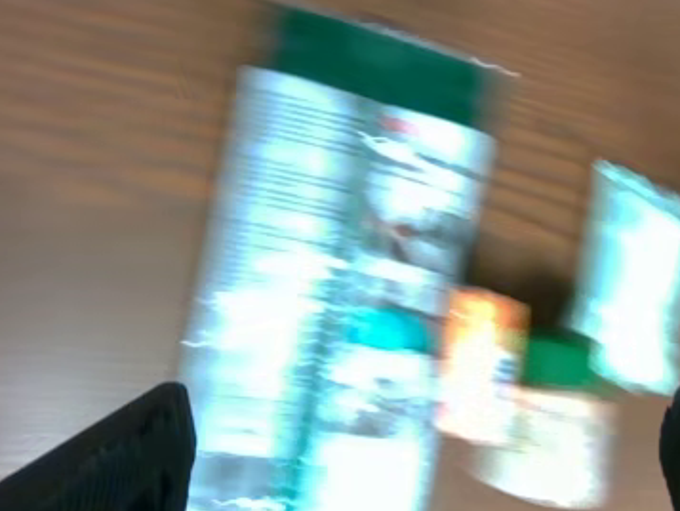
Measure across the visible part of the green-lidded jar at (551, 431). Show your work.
True size ≈ 8.9 cm
Edge pixels: (534, 502), (576, 334)
Apparent size = √((576 − 534)² + (502 − 334)²) = 173 px
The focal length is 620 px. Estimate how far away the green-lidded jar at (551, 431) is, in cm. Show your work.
Distance = focal length × true size / apparent size = 620 × 8.9 / 173 = 31.9 cm
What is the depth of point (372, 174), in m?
0.339
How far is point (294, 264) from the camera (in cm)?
32.5
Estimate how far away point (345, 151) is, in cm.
33.6
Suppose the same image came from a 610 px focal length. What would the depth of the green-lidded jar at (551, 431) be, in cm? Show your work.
Distance = focal length × true size / apparent size = 610 × 8.9 / 173 = 31.4 cm
